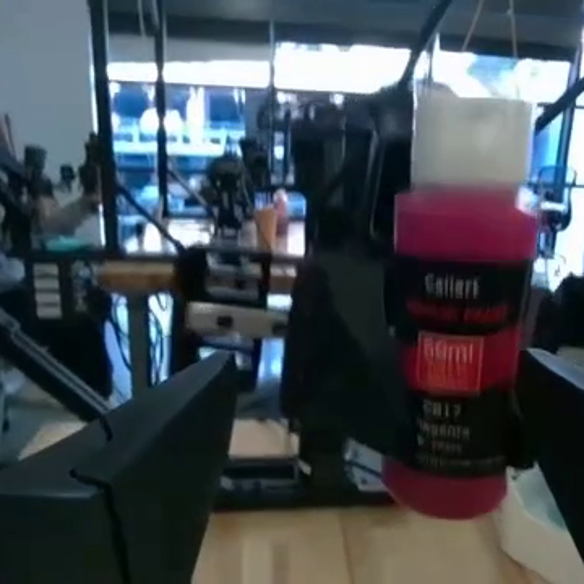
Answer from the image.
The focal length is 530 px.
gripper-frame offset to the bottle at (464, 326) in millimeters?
right by 18 mm / up by 5 mm / forward by 13 mm
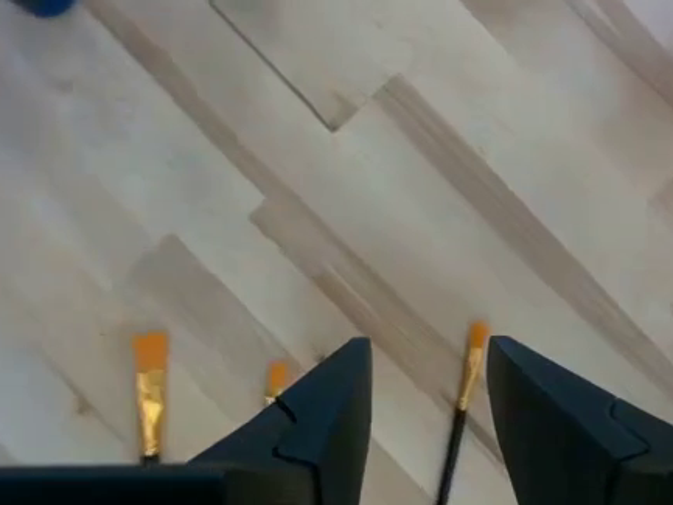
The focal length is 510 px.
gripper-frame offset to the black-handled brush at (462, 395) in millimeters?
right by 22 mm / down by 83 mm / forward by 110 mm
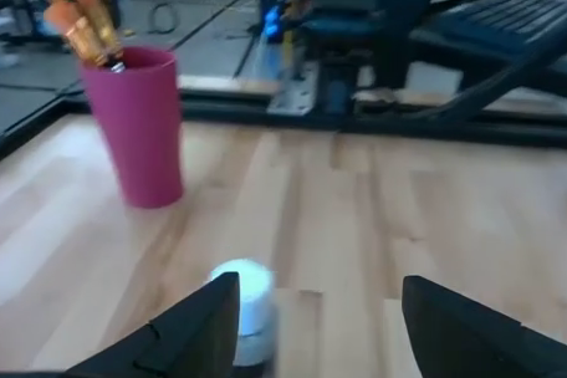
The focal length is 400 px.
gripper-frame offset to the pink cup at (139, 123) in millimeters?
left by 131 mm / up by 17 mm / forward by 241 mm
